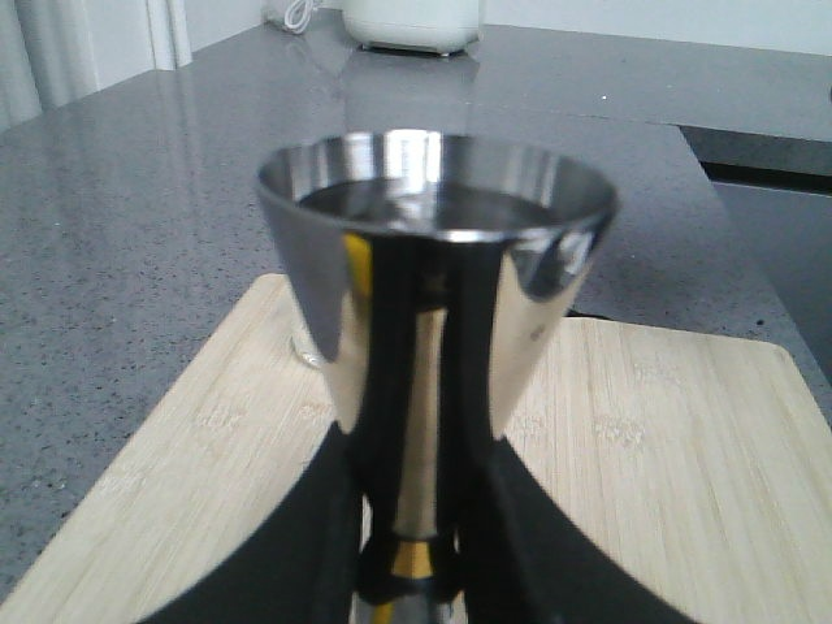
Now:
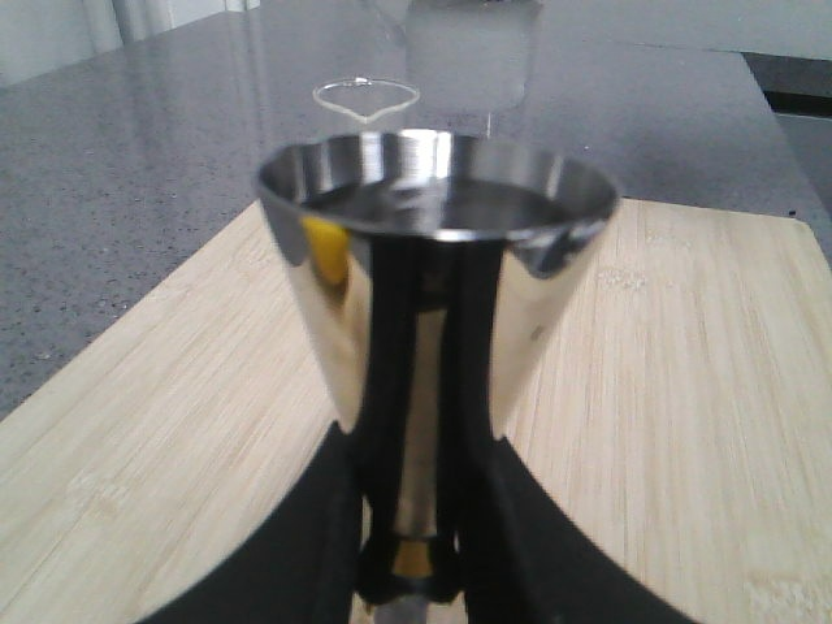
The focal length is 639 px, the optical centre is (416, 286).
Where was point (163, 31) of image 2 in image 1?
[87, 95]
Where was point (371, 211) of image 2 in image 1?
moved
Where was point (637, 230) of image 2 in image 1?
[624, 364]
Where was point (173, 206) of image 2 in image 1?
[113, 333]
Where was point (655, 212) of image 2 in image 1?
[638, 338]
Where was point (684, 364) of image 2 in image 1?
[704, 552]
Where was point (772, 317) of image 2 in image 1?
[778, 478]
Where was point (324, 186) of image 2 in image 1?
moved
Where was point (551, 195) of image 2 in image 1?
moved
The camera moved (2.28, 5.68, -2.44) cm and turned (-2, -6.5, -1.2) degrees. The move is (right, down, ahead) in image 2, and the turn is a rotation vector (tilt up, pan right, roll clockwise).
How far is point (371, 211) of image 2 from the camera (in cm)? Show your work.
Same point in image 1: it moved, so can't triangulate
Depth by eye ≈ 10.2 cm
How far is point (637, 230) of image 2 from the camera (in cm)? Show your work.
Same point in image 1: (624, 364)
Lens distortion: small
Without the rotation = (624, 364) rotated by (2, 6.5, 1.2) degrees = (705, 350)
Parallax in y = 350 − 230 = 120 px
Pixels from centre = 350 − 286 = 64 px
Depth = (focal length × move down − pixels from centre × move ahead) / parallax = (639 × 5.68 − 64 × (-2.44)) / 120 = (3629.52 − (-156.16)) / 120 = 3785.68 / 120 = 31.5 cm
